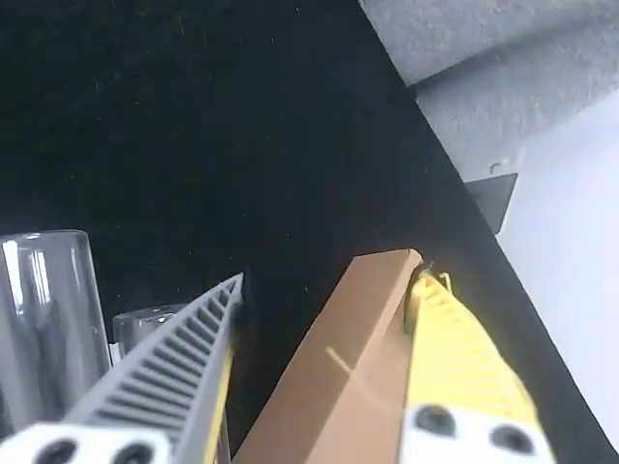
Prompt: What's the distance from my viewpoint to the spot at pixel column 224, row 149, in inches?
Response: 9.6 in

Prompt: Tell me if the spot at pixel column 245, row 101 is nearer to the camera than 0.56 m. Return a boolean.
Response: True

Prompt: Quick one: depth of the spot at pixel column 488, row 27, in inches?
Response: 14.7 in

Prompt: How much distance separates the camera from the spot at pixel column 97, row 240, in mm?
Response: 192 mm

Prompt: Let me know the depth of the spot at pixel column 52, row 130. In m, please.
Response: 0.189 m

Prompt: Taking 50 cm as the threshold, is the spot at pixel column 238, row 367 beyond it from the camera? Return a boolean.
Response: False

